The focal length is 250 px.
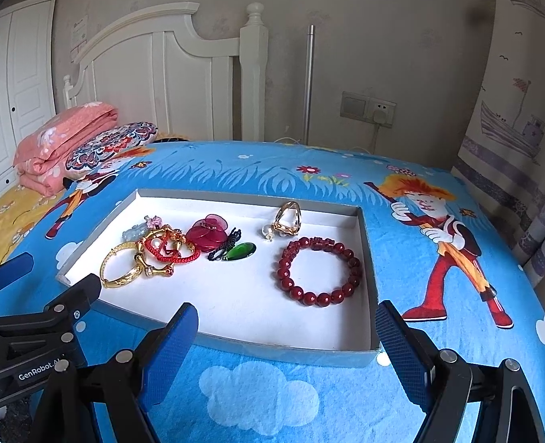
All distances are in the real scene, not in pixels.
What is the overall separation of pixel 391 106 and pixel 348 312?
2.348 feet

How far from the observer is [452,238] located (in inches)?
10.63

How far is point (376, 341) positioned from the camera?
0.143 meters

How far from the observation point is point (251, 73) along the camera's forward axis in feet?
2.311

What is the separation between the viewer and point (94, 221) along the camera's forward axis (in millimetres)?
298

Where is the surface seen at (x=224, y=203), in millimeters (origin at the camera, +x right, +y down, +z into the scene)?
(-57, -22, 289)

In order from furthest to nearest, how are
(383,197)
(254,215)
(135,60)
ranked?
(135,60) → (383,197) → (254,215)

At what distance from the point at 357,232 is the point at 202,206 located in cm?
18.2

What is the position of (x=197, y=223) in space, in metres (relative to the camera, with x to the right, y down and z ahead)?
(-0.080, 0.001, 0.256)

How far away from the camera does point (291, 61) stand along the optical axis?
0.697 metres

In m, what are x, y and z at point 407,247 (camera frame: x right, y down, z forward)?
(0.157, 0.028, 0.257)

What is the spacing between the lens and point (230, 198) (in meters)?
0.286

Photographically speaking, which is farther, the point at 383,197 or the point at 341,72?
the point at 341,72

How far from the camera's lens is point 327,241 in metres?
0.241

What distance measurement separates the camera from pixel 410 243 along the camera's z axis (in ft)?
0.861

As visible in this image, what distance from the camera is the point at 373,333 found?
154 millimetres

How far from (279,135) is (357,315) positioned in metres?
0.782

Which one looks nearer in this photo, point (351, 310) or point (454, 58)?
point (351, 310)

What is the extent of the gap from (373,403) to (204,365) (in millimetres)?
125

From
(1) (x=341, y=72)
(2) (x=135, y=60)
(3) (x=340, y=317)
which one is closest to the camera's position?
(3) (x=340, y=317)

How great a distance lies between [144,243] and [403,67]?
798mm

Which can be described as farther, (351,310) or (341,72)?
(341,72)

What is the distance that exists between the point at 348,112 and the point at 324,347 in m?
0.748
